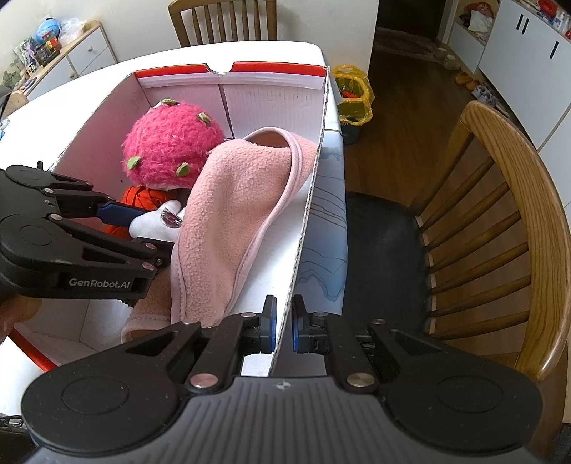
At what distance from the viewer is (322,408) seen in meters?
0.046

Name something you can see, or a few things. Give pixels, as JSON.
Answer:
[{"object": "wooden chair", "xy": [500, 214]}, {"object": "fleece cloth", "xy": [232, 214]}, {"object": "yellow bag", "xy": [353, 96]}]

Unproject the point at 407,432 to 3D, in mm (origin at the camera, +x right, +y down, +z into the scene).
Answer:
(23, 35, 35)

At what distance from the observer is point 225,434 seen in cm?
3.8

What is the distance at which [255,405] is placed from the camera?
4.7 cm

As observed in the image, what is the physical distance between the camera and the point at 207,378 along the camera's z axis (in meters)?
0.055

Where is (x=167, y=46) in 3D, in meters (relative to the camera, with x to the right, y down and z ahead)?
(-0.497, -0.857, 0.778)

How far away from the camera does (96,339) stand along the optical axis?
186 mm

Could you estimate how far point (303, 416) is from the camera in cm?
4.4

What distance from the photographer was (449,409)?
0.123 ft

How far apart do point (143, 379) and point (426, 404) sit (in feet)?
0.209

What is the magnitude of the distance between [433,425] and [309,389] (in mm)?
29

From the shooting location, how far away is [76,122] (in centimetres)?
30.5
